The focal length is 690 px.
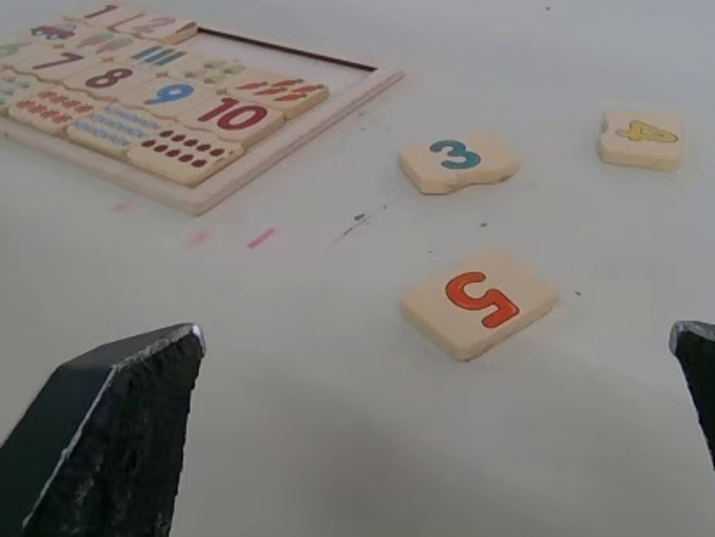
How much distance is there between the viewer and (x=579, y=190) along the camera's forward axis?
227 mm

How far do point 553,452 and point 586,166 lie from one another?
0.420ft

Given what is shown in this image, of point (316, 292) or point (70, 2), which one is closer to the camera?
point (316, 292)

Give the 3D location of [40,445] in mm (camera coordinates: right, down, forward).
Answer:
(-30, 17, 64)

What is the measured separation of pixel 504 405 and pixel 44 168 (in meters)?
0.192

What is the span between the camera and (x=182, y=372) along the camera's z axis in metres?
0.094

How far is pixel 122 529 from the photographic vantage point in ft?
0.234

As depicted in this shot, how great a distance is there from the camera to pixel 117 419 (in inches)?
2.85

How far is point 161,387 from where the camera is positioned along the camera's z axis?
3.37 inches

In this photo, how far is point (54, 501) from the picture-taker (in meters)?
0.060

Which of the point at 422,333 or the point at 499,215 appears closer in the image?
the point at 422,333

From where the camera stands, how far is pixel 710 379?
9.0 cm

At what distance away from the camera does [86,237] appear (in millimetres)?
219

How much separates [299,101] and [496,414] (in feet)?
0.551

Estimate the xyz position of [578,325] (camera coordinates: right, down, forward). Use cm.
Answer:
(5.7, 1.5, 17.5)

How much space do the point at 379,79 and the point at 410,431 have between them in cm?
18.6

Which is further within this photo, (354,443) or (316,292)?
(316,292)

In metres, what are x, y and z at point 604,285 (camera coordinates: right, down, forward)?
(0.068, 0.005, 0.187)

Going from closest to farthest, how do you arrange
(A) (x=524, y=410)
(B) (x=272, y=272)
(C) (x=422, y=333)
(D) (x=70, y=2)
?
(A) (x=524, y=410) < (C) (x=422, y=333) < (B) (x=272, y=272) < (D) (x=70, y=2)

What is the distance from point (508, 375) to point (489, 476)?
1.21 inches

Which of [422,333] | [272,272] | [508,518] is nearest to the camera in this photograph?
[508,518]

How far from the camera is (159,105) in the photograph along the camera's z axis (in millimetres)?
284

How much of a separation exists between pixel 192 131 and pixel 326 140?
0.051 metres
